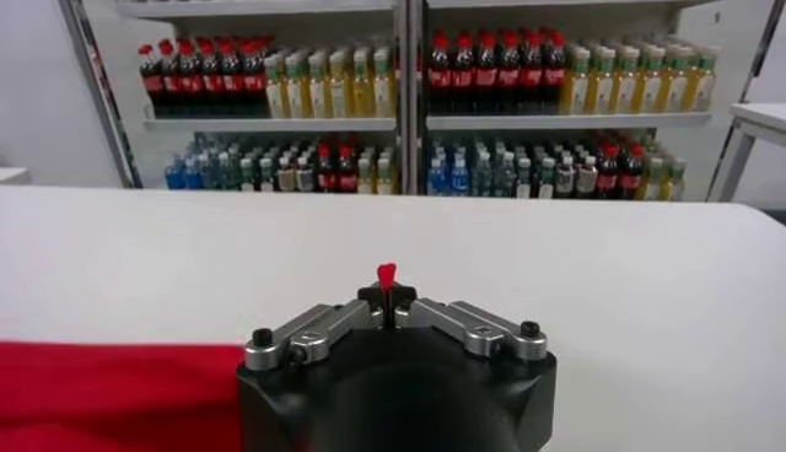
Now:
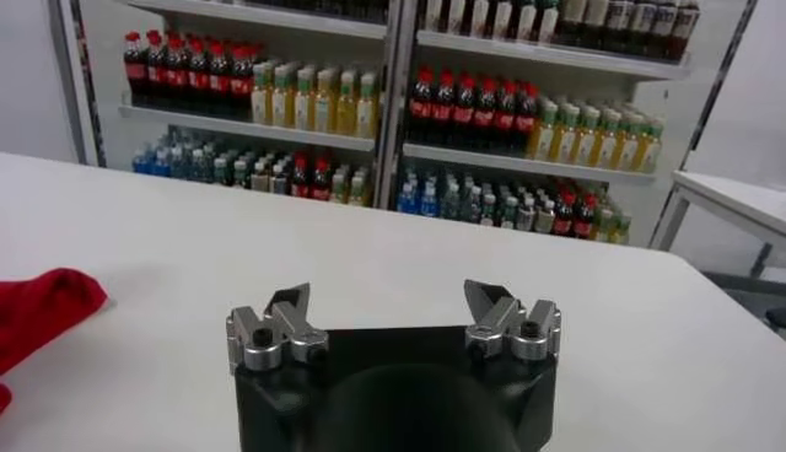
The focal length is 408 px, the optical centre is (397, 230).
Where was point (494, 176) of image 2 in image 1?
[527, 138]
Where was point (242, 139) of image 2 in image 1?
[265, 136]
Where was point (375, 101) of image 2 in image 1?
[391, 77]
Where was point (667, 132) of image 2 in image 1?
[721, 61]
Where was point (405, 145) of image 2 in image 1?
[429, 119]
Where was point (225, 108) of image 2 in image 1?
[243, 107]
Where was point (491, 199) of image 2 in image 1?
[526, 163]
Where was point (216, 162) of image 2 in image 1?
[243, 163]
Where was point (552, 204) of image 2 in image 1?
[593, 160]
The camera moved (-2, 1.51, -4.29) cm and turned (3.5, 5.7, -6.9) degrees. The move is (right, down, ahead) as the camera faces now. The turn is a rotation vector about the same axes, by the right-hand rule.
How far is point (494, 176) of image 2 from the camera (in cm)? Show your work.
Match in image 1: (527, 138)
Lens distortion: small
Corrected for the turn = (527, 138) rotated by (-3.5, -5.7, 6.9) degrees = (491, 179)
Shift in x = 491 - 494 = -3 px, too small to triangulate
Depth by eye ~ 165.8 cm
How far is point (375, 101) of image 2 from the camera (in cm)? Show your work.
Match in image 1: (391, 77)
Lens distortion: small
Corrected for the turn = (391, 77) rotated by (-3.5, -5.7, 6.9) degrees = (368, 102)
Shift in x = 368 - 375 = -7 px, too small to triangulate
Depth by eye ~ 138.1 cm
